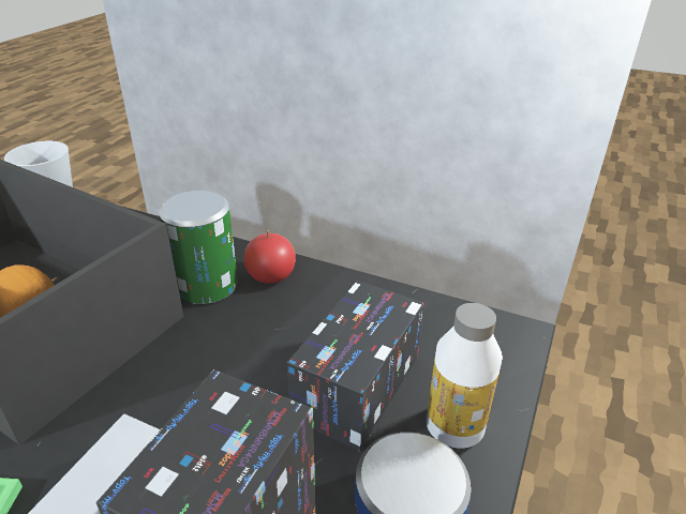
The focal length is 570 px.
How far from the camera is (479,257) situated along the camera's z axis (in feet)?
3.32

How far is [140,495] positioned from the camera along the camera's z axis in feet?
0.91

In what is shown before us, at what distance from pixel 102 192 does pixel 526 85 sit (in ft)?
7.73

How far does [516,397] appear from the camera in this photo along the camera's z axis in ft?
1.77

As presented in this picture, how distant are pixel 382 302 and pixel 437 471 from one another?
16.1 cm

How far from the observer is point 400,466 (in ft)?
1.43

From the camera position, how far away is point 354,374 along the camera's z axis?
46.2 centimetres

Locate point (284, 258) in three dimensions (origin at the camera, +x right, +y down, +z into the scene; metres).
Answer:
(-0.066, 0.002, 0.647)

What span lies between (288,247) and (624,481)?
128.0cm

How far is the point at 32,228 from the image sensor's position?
2.299ft

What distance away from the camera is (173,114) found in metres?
1.13

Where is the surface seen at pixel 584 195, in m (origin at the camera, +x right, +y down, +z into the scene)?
(0.363, -0.093, 0.879)

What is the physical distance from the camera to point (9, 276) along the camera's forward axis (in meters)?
0.56

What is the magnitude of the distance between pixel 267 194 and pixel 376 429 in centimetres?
71.2
